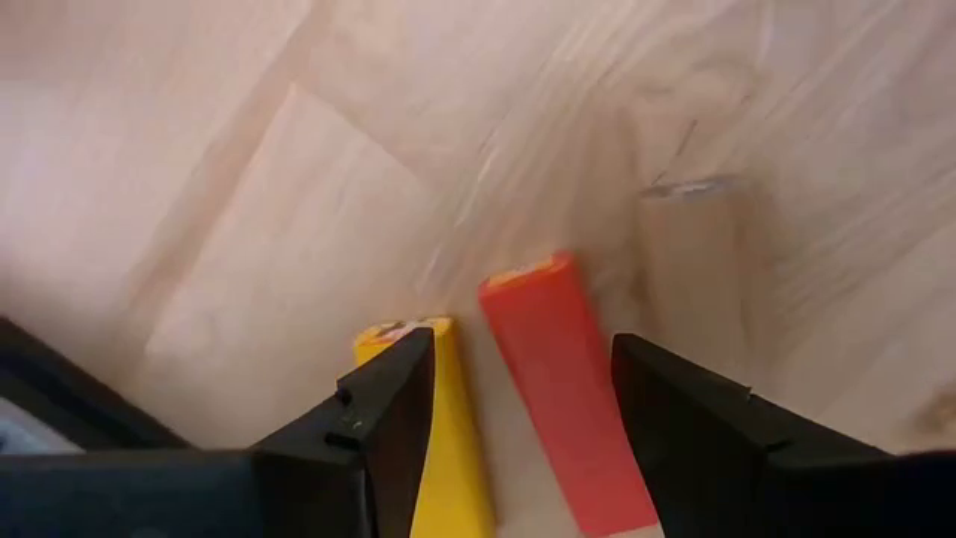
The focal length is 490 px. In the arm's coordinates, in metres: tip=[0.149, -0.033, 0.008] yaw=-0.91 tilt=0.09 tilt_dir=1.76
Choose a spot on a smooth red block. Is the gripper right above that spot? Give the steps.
Smooth red block: at (566, 392)
Going straight down, the gripper lands at: (526, 354)
Gap right in the image ≈ 0.010 m
Gap up in the image ≈ -0.009 m
Image right, in the arm's axes = (cos(yaw), sin(yaw)) = (cos(-0.91), sin(-0.91)) = (0.614, -0.790)
Image up, in the arm's axes = (-sin(yaw), cos(yaw)) = (0.790, 0.614)
Move = gap right × image right + gap up × image up = 0.010 × (0.614, -0.790) + (-0.009) × (0.790, 0.614) = (-0.001, -0.013) m
Goal = tip + move = (0.149, -0.033) + (-0.001, -0.013) = (0.148, -0.046) m
Distance to move = √((-0.001)² + (-0.013)²) = 0.013 m
Lined up (within 0.02 m)? 0.013 < 0.02, so yes
